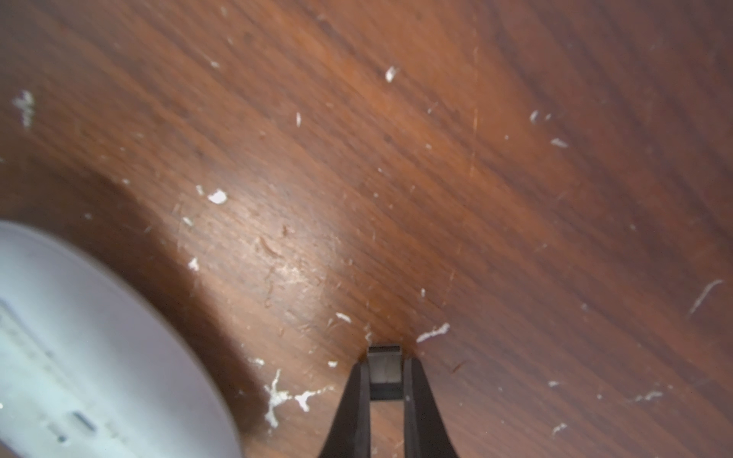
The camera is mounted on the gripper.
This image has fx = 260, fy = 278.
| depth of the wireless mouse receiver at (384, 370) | 3.5 in |
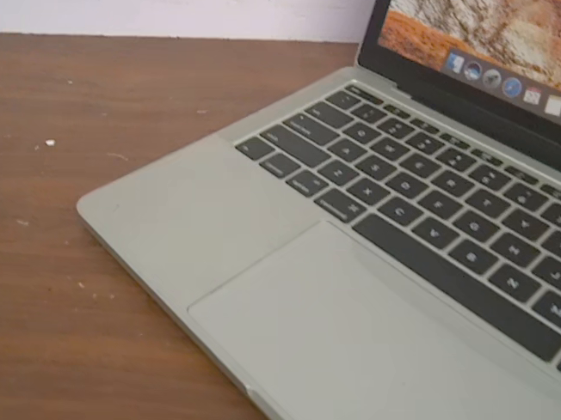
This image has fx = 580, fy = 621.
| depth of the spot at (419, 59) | 15.7 in |
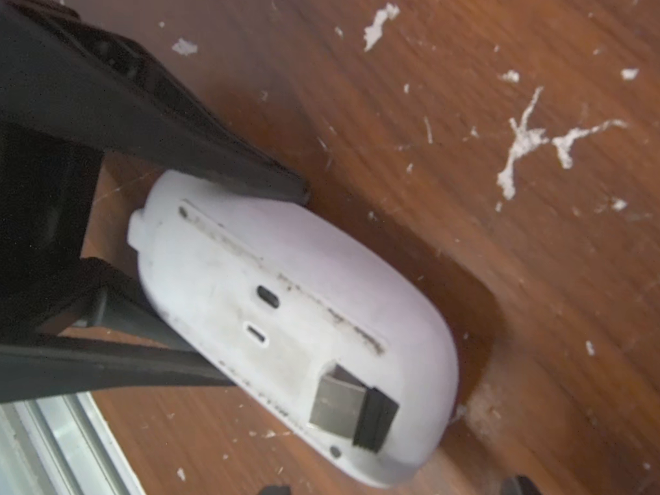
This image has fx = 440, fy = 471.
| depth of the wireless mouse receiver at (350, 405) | 4.2 in |
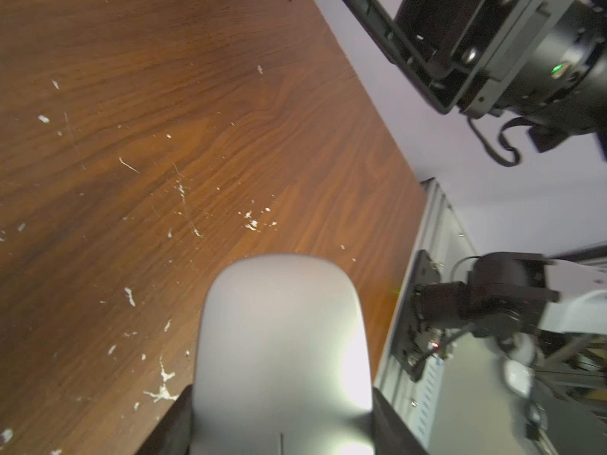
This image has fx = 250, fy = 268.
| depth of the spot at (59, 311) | 5.7 in |
